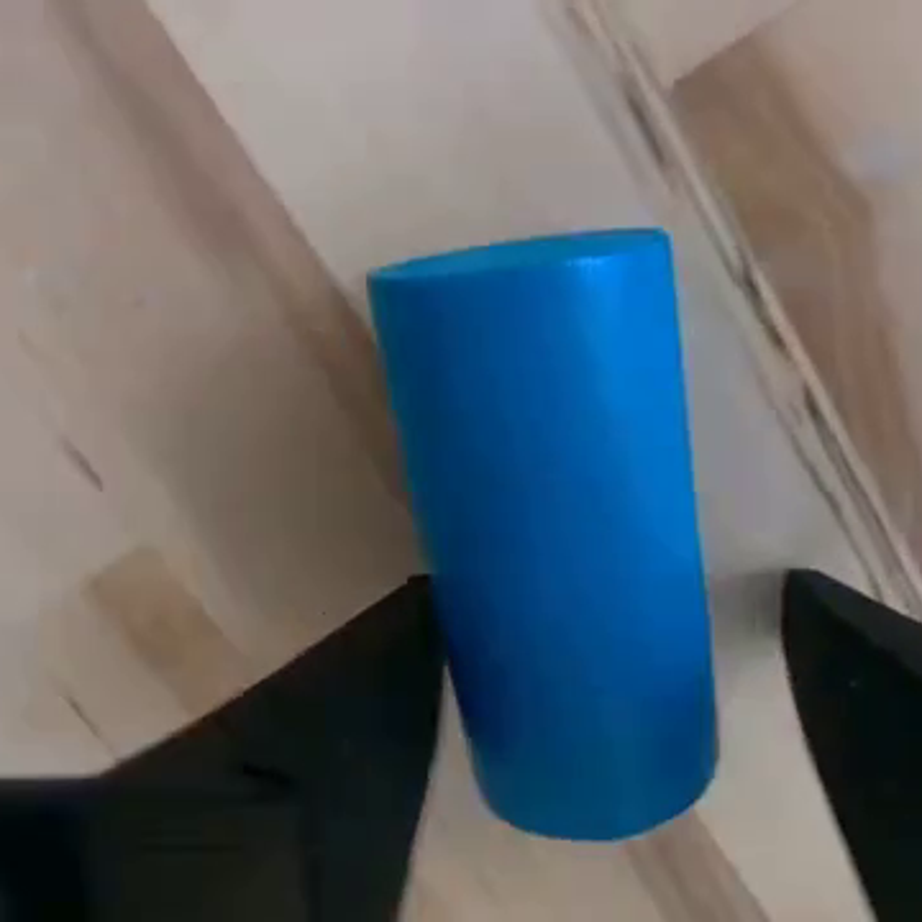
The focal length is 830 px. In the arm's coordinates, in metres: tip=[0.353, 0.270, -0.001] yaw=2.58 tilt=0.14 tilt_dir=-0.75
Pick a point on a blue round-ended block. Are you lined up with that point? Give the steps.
Blue round-ended block: pixel (557, 513)
Where the gripper would land: (627, 603)
Error right in the picture ≈ -0.006 m
Error up in the picture ≈ 0.023 m
Picture right, in the arm's axes = (cos(yaw), sin(yaw)) = (cos(2.58), sin(2.58)) = (-0.846, 0.533)
Picture up, in the arm's axes = (-sin(yaw), cos(yaw)) = (-0.533, -0.846)
Move = error right × picture right + error up × picture up = -0.006 × (-0.846, 0.533) + 0.023 × (-0.533, -0.846) = (-0.007, -0.023) m
New position = tip + move = (0.353, 0.270) + (-0.007, -0.023) = (0.346, 0.247) m
Distance to move = √((-0.007)² + (-0.023)²) = 0.024 m
Lined up (within 0.02 m)? 0.024 ≥ 0.02, so no
